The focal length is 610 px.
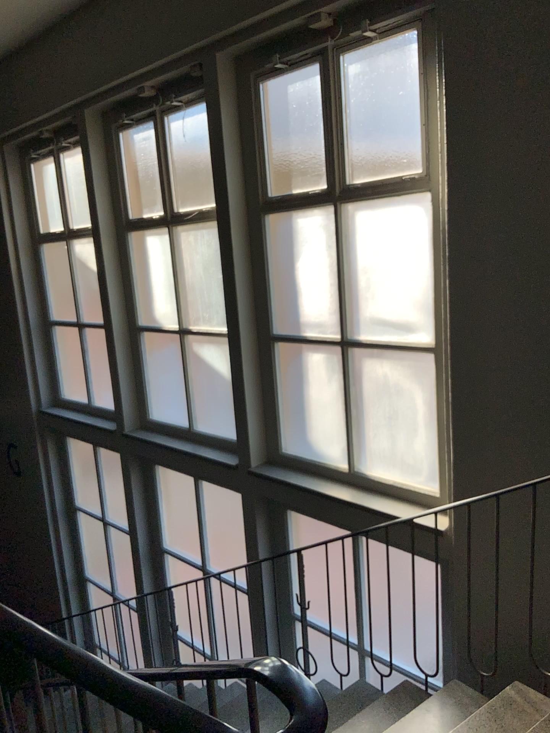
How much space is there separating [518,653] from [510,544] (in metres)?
0.53

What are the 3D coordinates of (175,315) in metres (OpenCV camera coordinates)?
(-0.82, -0.40, 4.96)

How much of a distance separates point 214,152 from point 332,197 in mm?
1001

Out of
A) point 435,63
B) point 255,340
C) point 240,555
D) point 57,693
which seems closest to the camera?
point 57,693

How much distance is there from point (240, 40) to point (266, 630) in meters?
3.95

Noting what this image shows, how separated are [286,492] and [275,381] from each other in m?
0.77

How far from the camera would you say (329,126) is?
346cm

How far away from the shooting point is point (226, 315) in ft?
13.9

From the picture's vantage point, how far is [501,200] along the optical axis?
2.62 metres

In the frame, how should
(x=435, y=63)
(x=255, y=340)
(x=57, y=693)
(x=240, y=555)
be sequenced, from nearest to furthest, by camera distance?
(x=57, y=693) → (x=435, y=63) → (x=255, y=340) → (x=240, y=555)

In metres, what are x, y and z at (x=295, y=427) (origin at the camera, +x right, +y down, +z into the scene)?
(0.13, 0.43, 4.25)

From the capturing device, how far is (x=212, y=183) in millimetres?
4121

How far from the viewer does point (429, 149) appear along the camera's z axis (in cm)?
302

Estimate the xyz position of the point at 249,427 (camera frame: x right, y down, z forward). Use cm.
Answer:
(-19, 44, 429)

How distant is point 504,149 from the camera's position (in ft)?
8.45

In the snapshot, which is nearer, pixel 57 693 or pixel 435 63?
pixel 57 693

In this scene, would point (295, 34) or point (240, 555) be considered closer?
point (295, 34)

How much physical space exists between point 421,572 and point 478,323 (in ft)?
5.57

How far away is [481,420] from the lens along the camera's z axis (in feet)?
9.48

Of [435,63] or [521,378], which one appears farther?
[435,63]

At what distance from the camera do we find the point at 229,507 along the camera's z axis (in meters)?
4.73

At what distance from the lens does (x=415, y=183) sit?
3.19 meters

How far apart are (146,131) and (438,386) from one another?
313 cm
